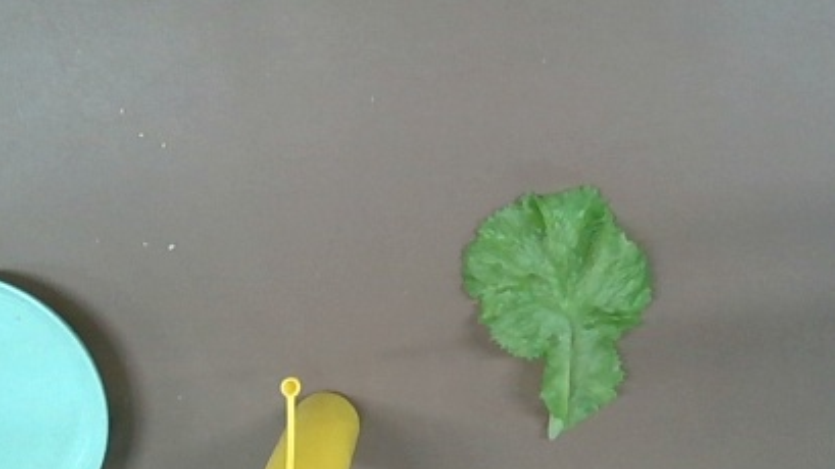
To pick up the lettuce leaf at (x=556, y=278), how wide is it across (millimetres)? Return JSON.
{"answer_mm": 113}

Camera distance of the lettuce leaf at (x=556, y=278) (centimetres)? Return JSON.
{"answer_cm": 51.7}

